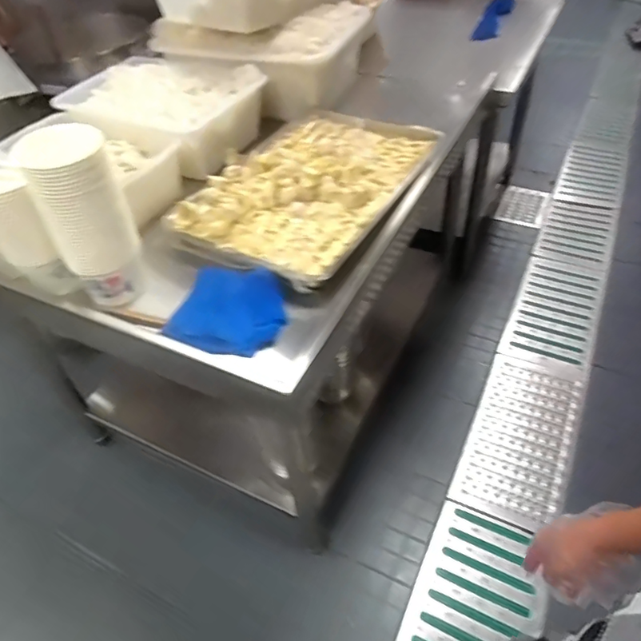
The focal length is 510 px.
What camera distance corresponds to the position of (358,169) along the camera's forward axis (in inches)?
43.43

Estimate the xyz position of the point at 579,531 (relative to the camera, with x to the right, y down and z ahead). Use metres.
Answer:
(0.285, 0.231, 0.558)

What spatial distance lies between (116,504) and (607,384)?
5.225 ft

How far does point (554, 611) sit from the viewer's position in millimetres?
563

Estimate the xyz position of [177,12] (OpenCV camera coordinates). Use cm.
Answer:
(-36.5, -78.4, 129.5)

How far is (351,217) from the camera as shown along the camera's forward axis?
101.6 cm

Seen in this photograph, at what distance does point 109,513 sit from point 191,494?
254 mm

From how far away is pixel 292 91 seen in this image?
1.25m

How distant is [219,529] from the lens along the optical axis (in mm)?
1387

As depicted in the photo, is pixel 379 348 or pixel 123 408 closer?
pixel 123 408

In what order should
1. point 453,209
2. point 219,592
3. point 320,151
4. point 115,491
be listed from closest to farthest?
point 320,151 → point 219,592 → point 115,491 → point 453,209

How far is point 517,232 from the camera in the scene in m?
2.06

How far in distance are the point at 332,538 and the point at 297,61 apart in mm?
1214

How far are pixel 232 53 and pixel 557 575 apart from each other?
3.988 feet

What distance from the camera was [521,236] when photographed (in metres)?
2.06

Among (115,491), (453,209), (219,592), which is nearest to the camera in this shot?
(219,592)

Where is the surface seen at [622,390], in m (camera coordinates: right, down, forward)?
(0.996, 0.231, 1.680)

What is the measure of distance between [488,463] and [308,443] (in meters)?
0.60

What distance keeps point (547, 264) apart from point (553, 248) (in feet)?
0.30

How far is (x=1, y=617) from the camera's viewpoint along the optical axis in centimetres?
129.2

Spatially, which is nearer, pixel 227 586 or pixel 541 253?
pixel 227 586

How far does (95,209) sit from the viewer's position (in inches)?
32.85
